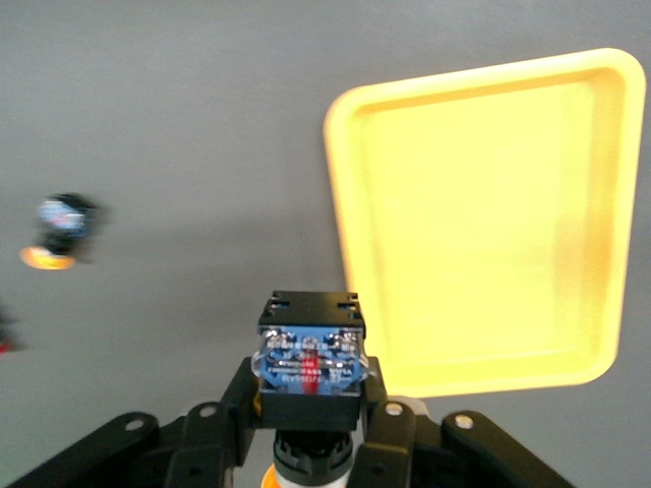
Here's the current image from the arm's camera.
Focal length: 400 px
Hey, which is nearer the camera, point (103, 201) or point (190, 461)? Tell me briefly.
Point (190, 461).

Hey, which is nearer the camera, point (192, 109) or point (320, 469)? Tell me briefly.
Point (320, 469).

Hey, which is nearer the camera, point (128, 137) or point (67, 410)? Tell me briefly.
Point (128, 137).

